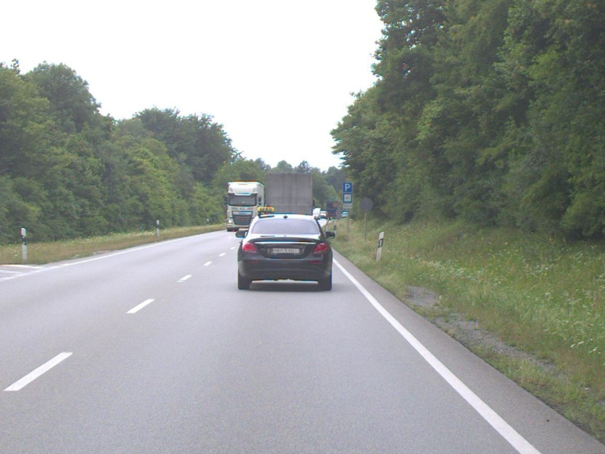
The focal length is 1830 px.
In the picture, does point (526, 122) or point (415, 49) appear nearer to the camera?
point (526, 122)

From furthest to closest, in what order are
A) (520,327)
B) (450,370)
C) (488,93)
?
(488,93)
(520,327)
(450,370)

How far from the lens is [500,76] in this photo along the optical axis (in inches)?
2086

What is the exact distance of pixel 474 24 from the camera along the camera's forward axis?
194 ft

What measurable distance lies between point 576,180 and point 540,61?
3.11 metres

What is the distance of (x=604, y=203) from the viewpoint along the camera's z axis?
38205 millimetres

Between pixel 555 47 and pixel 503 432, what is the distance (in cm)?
3004

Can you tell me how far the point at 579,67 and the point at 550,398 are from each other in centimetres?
3147

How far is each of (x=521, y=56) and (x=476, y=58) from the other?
9478 mm

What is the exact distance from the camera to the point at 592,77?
136 ft

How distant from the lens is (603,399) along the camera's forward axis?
1434cm

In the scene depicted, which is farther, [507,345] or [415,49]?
[415,49]

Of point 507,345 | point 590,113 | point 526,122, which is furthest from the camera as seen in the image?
point 526,122

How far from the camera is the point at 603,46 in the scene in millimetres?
39242

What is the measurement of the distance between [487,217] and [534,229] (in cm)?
1342

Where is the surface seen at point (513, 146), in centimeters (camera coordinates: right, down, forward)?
(587, -223, 5103)

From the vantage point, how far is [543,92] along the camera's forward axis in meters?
51.1

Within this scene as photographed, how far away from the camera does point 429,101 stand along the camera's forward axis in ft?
230

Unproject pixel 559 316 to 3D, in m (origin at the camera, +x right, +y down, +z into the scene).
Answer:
(3.33, 1.15, 23.71)

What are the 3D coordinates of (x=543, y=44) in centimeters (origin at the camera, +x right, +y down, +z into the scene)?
(636, -477, 4829)

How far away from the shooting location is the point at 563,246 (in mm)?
44574

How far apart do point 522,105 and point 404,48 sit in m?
11.5

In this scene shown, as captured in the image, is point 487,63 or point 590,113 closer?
point 590,113
